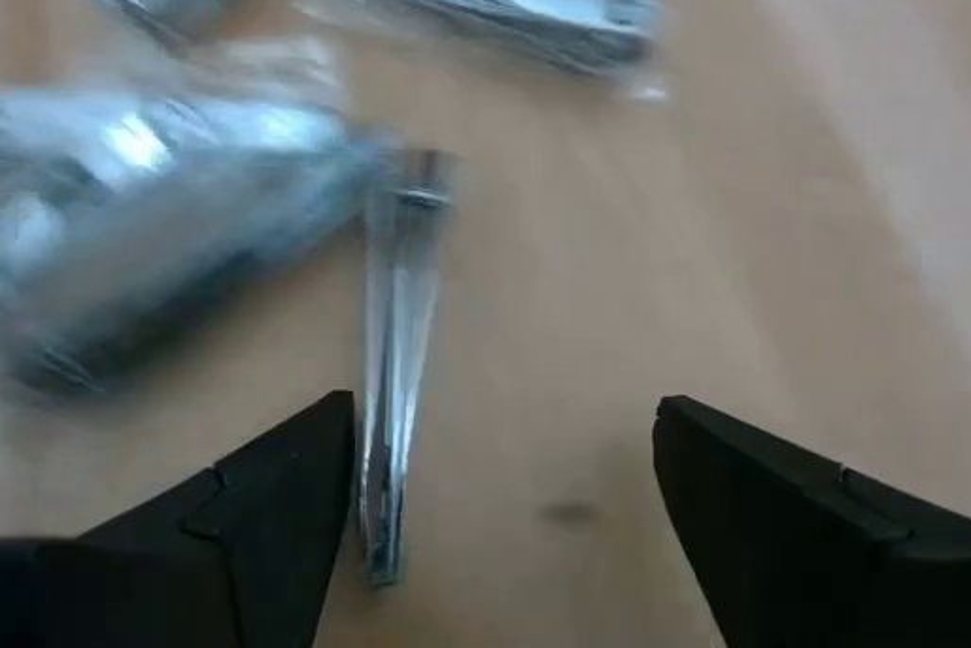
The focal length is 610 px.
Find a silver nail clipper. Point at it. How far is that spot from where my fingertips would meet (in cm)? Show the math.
Where the fingertips would meet: at (500, 415), depth ~ 10.9 cm
Silver nail clipper: at (407, 212), depth ~ 12.4 cm
Forward = object depth - fingertip depth = 12.4 - 10.9 = 1.5 cm
Right of the fingertips ~ -1.7 cm
Down from the fingertips ~ -3.8 cm
Distance = sqrt(forward**2 + right**2 + down**2) = sqrt(1.5**2 + (-1.7)**2 + (-3.8)**2) = 4.4 cm
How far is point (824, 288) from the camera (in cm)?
13.5
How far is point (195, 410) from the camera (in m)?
0.10
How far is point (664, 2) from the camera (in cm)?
16.6
